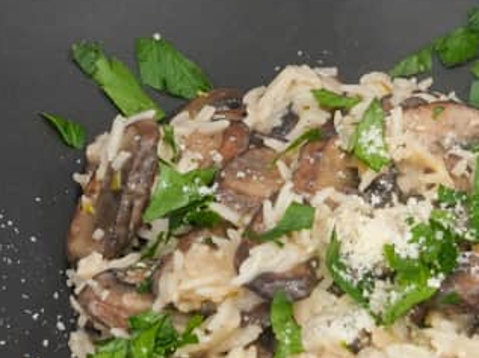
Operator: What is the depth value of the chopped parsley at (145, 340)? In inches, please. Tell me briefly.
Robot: Estimated at 24.3 inches.
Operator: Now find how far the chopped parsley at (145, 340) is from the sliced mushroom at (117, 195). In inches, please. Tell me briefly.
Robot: I'd say 1.8 inches.
